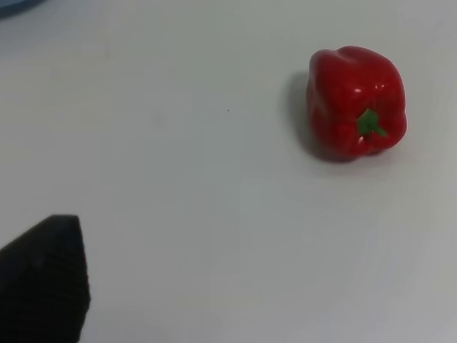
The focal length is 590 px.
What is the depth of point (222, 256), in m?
0.40
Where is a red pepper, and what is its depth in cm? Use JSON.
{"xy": [356, 97], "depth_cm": 41.9}
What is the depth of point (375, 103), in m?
0.43
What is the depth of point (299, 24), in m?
0.55
